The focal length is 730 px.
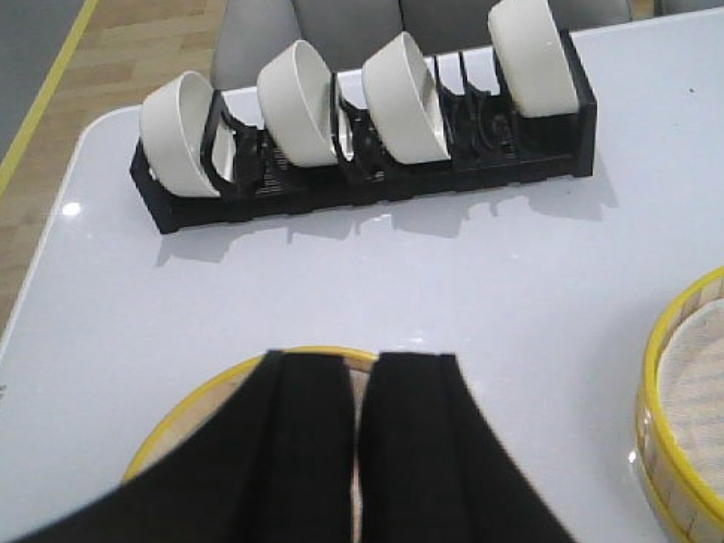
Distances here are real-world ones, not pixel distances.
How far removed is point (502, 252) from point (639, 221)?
115 mm

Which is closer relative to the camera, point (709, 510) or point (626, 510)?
point (709, 510)

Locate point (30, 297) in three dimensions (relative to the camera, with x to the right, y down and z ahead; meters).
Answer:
(-0.299, 0.023, 0.667)

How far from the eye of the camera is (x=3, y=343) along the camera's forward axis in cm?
63.7

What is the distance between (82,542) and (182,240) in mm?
635

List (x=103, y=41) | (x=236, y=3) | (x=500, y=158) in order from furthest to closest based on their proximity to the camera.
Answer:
1. (x=103, y=41)
2. (x=236, y=3)
3. (x=500, y=158)

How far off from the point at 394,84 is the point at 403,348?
216mm

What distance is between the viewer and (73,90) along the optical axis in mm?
2473

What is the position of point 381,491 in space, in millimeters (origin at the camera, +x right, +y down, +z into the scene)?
(2, 24, 82)

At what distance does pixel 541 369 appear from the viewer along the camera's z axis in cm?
53.0

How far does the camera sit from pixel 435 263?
613 millimetres

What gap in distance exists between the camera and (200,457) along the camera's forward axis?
0.08 metres

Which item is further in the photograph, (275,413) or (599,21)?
(599,21)

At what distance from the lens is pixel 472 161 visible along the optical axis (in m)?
0.65

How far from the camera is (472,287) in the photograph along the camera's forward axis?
59.0cm

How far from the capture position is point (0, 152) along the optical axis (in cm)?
224.9

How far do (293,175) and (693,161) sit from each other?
1.164 feet

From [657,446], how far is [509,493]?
371 millimetres

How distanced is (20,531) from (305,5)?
0.65 metres

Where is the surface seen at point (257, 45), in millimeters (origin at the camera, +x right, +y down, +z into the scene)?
(-123, -267, 852)

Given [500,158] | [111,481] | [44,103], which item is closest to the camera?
[111,481]

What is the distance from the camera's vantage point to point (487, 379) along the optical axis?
1.747 feet

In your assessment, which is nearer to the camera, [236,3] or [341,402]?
[341,402]
